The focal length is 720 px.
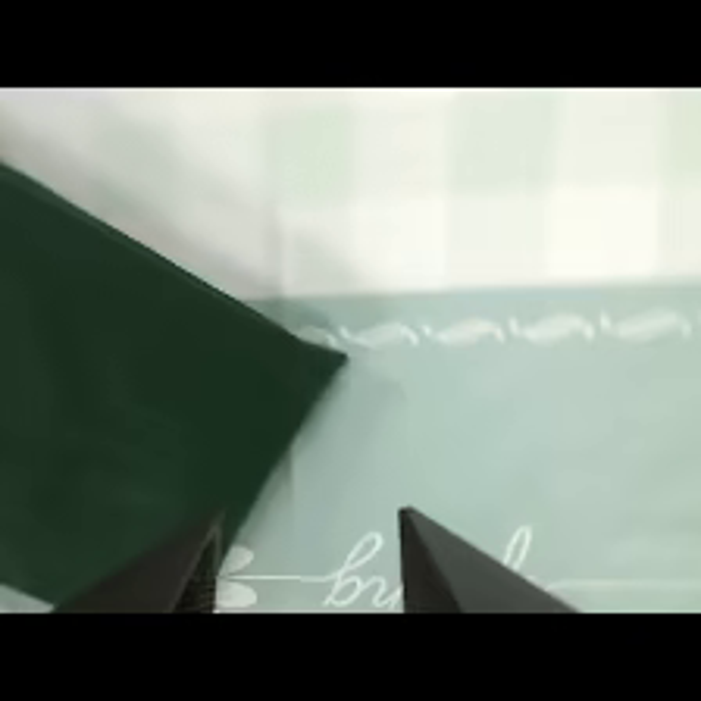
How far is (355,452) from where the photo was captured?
1.109ft

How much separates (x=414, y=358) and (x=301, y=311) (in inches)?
2.21

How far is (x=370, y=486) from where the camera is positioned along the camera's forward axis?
1.116 ft

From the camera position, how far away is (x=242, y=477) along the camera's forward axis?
332mm

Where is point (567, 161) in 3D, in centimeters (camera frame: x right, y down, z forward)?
(10.8, -9.3, 29.4)

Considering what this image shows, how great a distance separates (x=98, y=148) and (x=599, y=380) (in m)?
0.251

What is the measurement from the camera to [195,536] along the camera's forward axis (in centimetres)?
17.1

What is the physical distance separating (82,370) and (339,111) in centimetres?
16.2

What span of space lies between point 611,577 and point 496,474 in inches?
2.68

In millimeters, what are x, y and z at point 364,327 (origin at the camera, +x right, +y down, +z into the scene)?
(27, -28, 326)

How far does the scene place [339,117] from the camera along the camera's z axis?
1.021ft

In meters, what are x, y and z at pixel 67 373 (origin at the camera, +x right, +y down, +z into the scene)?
(-0.108, -0.007, 0.327)

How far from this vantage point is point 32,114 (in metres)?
0.340

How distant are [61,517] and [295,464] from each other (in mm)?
116

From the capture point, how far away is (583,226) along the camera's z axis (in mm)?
297

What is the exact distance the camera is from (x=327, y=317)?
330 mm

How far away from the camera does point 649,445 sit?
0.305 metres

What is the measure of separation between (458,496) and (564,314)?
9.4 centimetres
